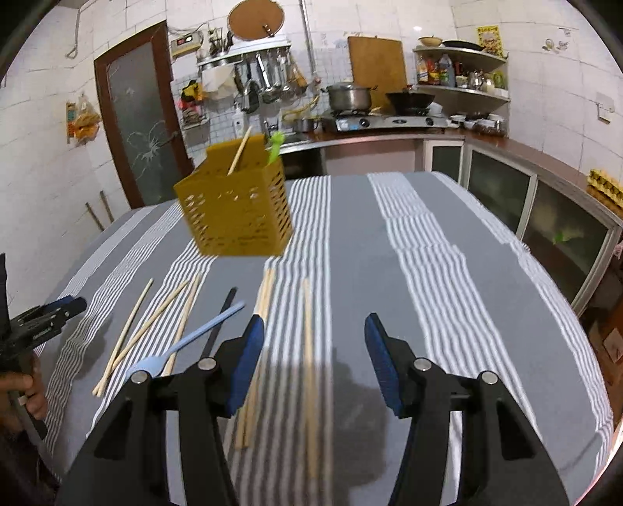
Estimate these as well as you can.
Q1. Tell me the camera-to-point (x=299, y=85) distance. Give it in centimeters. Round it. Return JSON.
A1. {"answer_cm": 124}

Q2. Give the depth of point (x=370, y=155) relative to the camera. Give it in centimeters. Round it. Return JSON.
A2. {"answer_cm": 114}

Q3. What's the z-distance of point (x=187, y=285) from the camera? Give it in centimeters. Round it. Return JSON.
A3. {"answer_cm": 31}

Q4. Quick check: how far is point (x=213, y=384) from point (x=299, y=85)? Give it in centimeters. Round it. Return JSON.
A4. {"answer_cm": 162}

